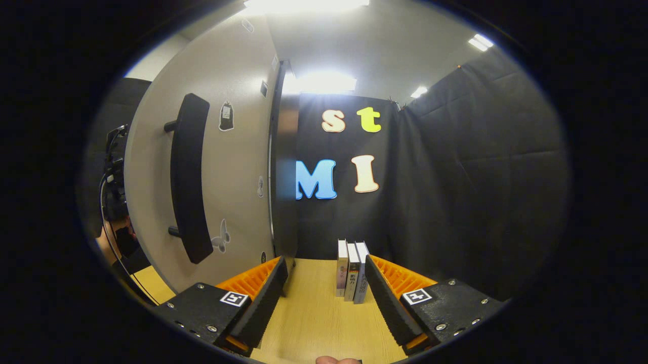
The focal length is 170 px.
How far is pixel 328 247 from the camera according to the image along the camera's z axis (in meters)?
0.909

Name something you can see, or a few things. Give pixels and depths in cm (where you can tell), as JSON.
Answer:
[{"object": "cabinet door", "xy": [228, 167], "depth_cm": 20.3}, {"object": "wooden table", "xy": [314, 323]}]

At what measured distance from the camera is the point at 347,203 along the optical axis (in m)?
0.974

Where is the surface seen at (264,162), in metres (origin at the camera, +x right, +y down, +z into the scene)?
(-0.142, -0.062, 0.358)

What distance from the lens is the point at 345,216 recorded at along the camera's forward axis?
3.132ft

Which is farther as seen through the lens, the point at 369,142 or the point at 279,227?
the point at 369,142

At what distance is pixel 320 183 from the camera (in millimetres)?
1006

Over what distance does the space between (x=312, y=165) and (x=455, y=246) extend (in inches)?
38.45

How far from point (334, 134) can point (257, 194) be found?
950 mm

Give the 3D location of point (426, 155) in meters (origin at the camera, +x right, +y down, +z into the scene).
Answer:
(0.577, -0.193, 0.774)

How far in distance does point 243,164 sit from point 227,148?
5.9 centimetres

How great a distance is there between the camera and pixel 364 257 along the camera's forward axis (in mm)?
410

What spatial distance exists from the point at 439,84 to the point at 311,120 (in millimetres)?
991

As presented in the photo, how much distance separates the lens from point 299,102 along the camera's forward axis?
1233 mm

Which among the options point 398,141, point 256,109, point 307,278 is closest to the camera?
point 256,109

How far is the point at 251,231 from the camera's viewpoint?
276mm

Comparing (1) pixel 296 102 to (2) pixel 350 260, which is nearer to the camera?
(2) pixel 350 260

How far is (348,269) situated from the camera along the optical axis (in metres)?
0.424
